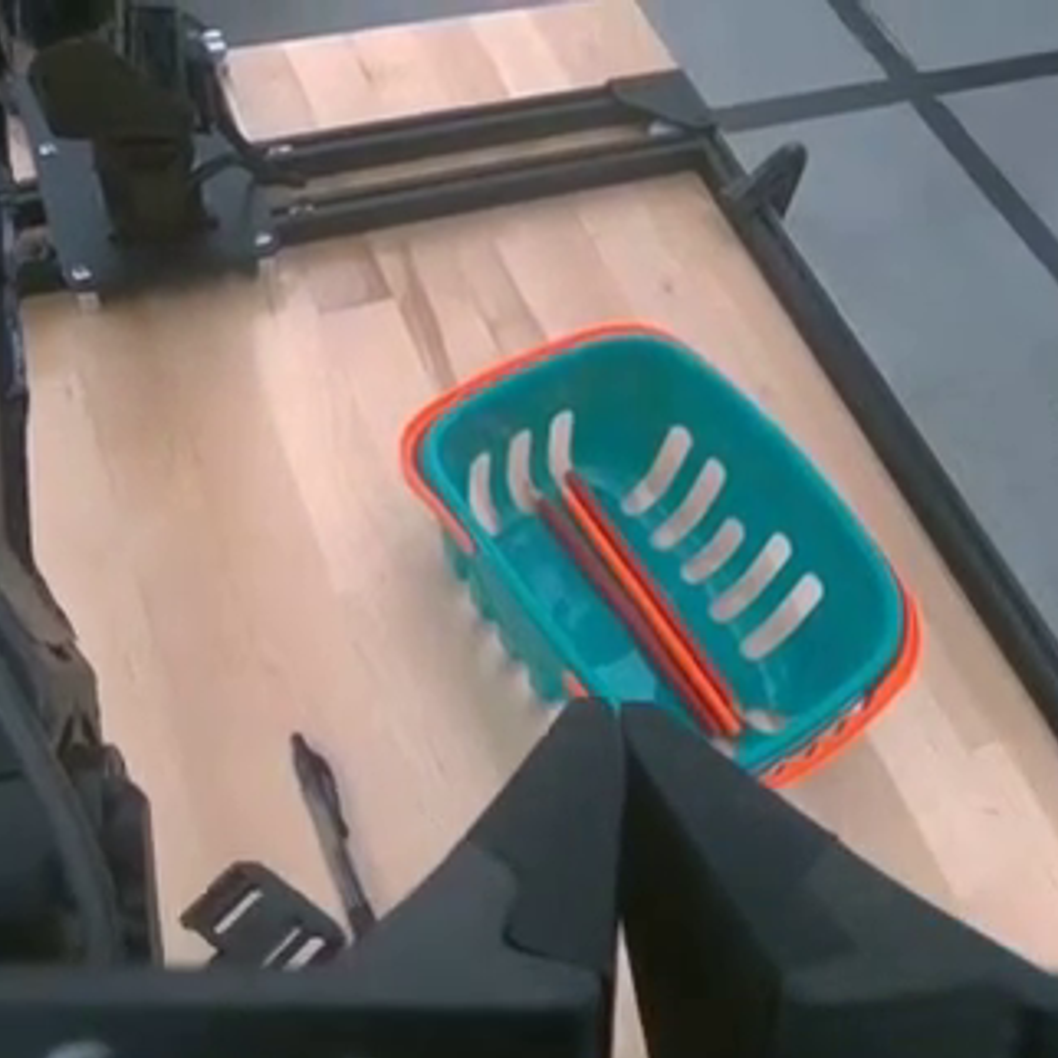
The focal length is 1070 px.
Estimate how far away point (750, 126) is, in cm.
213.4
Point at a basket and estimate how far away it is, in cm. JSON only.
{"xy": [606, 409], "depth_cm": 57.3}
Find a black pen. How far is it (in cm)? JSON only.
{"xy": [313, 773], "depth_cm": 51.0}
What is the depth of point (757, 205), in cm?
71.5
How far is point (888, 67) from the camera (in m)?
2.279
